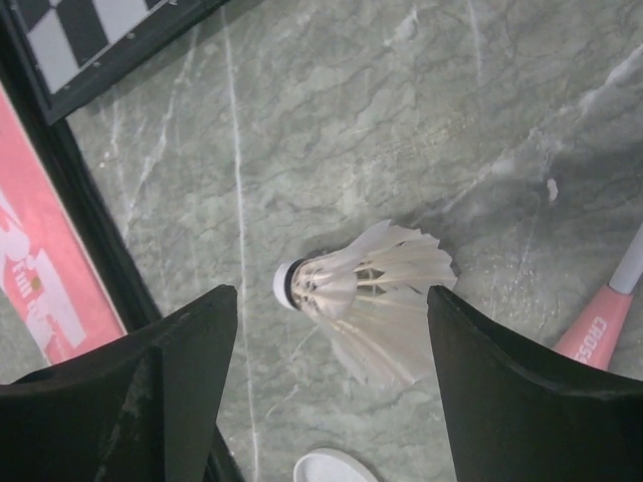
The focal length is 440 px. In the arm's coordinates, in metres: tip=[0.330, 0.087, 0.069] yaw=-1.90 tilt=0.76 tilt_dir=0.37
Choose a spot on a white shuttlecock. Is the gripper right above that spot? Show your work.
White shuttlecock: pixel (358, 286)
Where the gripper would land: (372, 265)
Error right in the image ≈ -0.007 m
Error up in the image ≈ -0.012 m
Image right, in the arm's axes = (cos(yaw), sin(yaw)) = (cos(-1.90), sin(-1.90)) = (-0.323, -0.946)
Image up, in the arm's axes = (-sin(yaw), cos(yaw)) = (0.946, -0.323)
Move = error right * image right + error up * image up = -0.007 * (-0.323, -0.946) + (-0.012) * (0.946, -0.323) = (-0.009, 0.010) m
Target = tip + move = (0.330, 0.087) + (-0.009, 0.010) = (0.321, 0.097) m
Length of the move = sqrt((-0.009)^2 + 0.010^2) = 0.013 m
Lined up (within 0.02 m)? 0.013 < 0.02, so yes
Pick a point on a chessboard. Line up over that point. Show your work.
Chessboard: pixel (82, 39)
Where the gripper would land: (372, 265)
Error right in the image ≈ -0.183 m
Error up in the image ≈ 0.094 m
Image right, in the arm's axes = (cos(yaw), sin(yaw)) = (cos(-1.90), sin(-1.90)) = (-0.323, -0.946)
Image up, in the arm's axes = (-sin(yaw), cos(yaw)) = (0.946, -0.323)
Move = error right * image right + error up * image up = -0.183 * (-0.323, -0.946) + 0.094 * (0.946, -0.323) = (0.148, 0.143) m
Target = tip + move = (0.330, 0.087) + (0.148, 0.143) = (0.478, 0.230) m
Length of the move = sqrt(0.148^2 + 0.143^2) = 0.206 m
Lined up before the move (within 0.02 m)? 0.206 >= 0.02, so no
